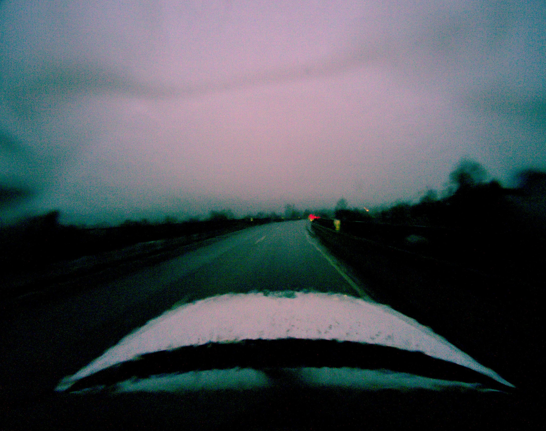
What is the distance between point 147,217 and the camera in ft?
31.3

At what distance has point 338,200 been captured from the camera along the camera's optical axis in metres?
10.5

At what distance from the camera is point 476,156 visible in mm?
20271

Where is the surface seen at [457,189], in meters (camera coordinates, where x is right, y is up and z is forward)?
(18.74, 2.51, 21.18)

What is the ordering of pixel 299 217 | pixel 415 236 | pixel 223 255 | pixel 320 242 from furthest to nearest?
pixel 299 217
pixel 320 242
pixel 223 255
pixel 415 236

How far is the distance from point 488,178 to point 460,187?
9.11ft

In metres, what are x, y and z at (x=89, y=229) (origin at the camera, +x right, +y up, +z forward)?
(-7.07, -0.58, 7.70)

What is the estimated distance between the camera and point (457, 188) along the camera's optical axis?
69.8 feet

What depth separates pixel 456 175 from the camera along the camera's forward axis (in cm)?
2177

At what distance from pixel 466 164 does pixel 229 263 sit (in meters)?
25.7

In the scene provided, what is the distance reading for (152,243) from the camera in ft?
31.4

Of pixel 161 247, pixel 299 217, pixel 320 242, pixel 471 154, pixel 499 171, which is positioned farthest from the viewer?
pixel 299 217

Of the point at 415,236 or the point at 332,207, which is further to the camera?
the point at 332,207

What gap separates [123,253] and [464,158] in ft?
94.6

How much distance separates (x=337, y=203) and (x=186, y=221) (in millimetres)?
10755

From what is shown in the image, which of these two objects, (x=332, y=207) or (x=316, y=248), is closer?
(x=316, y=248)

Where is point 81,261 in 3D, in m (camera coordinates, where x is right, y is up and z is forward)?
(-6.36, -1.54, 6.66)

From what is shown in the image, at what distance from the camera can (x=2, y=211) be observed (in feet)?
17.8

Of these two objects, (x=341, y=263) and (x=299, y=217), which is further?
(x=299, y=217)

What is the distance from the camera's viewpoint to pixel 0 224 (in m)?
5.35

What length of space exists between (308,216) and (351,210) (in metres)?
18.7

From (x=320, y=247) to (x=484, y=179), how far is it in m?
21.6

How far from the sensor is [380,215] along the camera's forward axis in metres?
38.8
